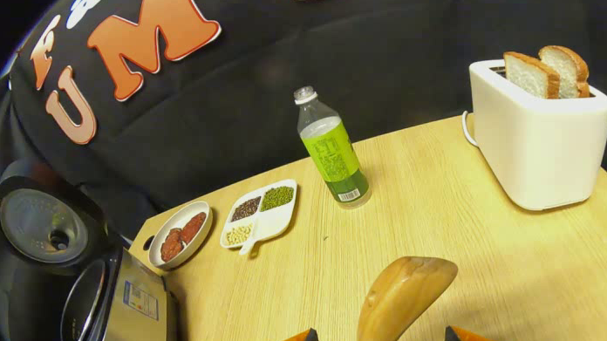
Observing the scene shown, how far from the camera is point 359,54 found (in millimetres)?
511

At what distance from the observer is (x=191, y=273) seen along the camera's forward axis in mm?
474

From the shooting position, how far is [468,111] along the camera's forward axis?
0.529 metres

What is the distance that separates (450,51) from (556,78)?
350mm

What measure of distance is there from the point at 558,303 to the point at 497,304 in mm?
64

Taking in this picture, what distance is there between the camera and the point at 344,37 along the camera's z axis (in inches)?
19.41

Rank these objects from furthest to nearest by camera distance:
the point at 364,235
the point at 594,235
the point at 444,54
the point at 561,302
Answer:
1. the point at 444,54
2. the point at 364,235
3. the point at 594,235
4. the point at 561,302

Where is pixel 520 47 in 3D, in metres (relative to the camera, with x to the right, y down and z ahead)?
(0.426, -0.333, 0.409)

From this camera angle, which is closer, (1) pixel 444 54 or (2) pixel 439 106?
(1) pixel 444 54

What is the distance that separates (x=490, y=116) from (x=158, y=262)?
70.1cm

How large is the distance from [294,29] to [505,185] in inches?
19.28

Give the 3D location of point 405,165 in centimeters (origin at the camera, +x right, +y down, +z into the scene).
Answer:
(16.9, -1.3, 44.1)

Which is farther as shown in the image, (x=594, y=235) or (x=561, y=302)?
(x=594, y=235)

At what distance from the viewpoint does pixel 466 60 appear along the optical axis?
468 mm

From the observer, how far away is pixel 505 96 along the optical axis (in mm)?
218

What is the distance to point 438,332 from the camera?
19.1 centimetres

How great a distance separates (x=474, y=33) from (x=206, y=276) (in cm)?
73.6

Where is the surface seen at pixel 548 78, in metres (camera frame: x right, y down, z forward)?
(0.215, -0.114, 0.173)

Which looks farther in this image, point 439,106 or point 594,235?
point 439,106

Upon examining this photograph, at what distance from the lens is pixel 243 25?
0.498m

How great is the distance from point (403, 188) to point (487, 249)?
0.573ft

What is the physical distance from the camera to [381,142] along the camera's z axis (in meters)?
0.544

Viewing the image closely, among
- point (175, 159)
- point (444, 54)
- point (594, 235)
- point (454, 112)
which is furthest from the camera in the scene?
point (175, 159)
